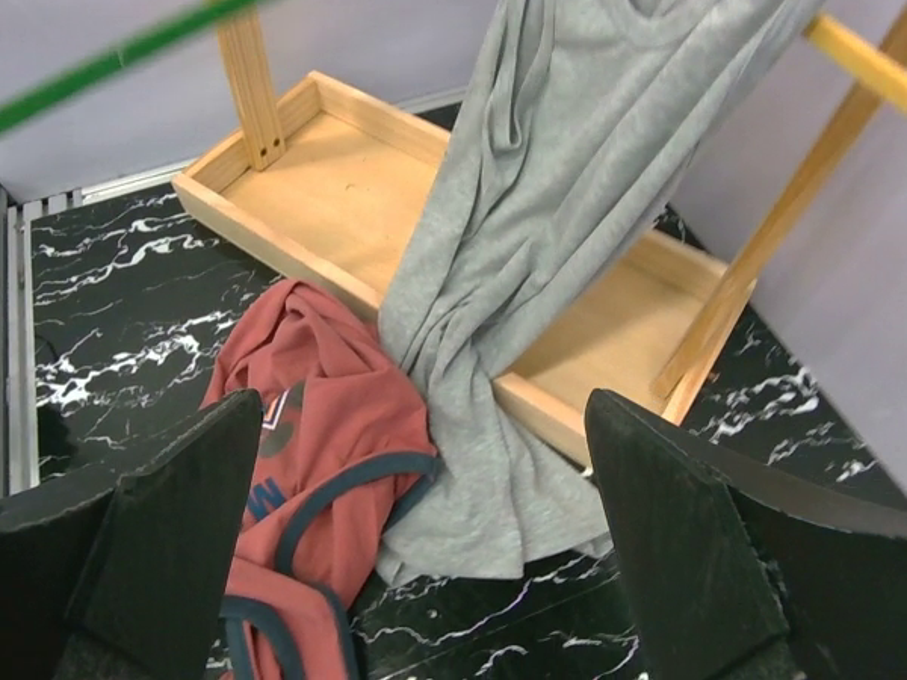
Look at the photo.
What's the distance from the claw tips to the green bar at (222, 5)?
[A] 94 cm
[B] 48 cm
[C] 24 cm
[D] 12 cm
[C] 24 cm

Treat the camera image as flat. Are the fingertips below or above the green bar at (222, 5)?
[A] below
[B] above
[A] below

